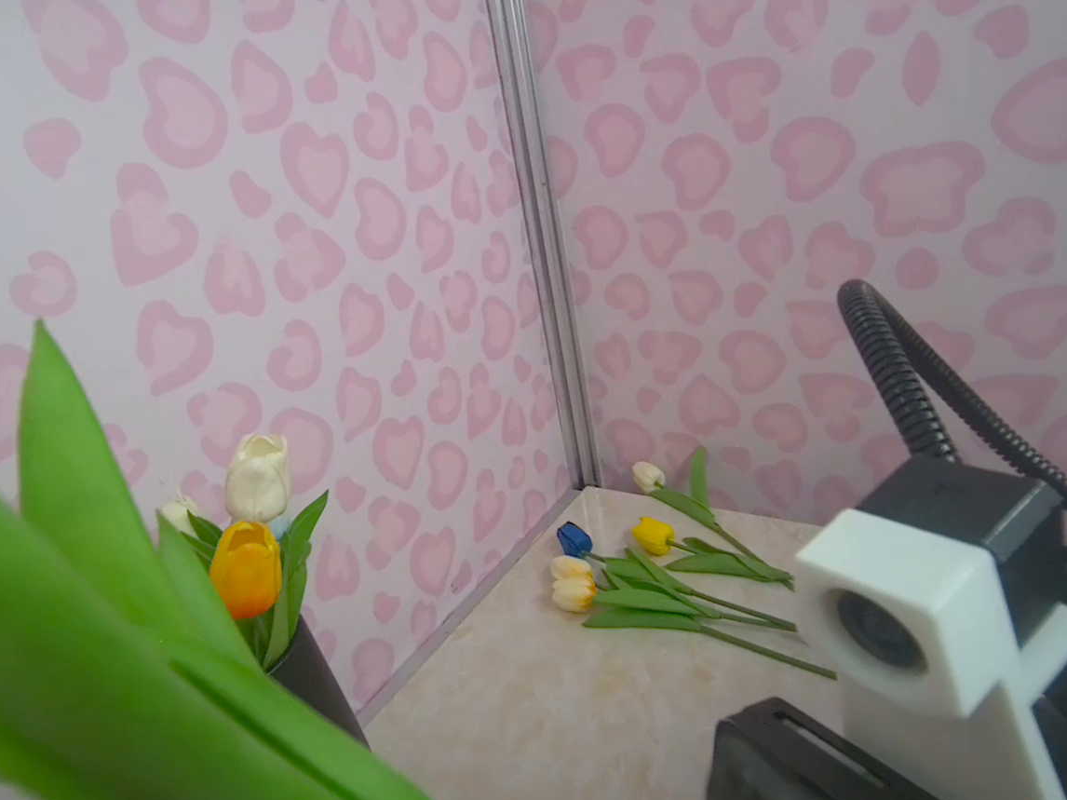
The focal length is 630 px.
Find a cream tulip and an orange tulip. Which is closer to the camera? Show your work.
Cream tulip: pixel (259, 477), depth ≈ 31.2 cm
Orange tulip: pixel (246, 562), depth ≈ 27.3 cm
Compare the depths: 27.3 < 31.2
Closer to the camera: orange tulip
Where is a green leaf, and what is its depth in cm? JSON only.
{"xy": [699, 461], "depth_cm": 77.5}
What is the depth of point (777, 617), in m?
0.572
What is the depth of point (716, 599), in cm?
59.5
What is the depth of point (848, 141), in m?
0.575
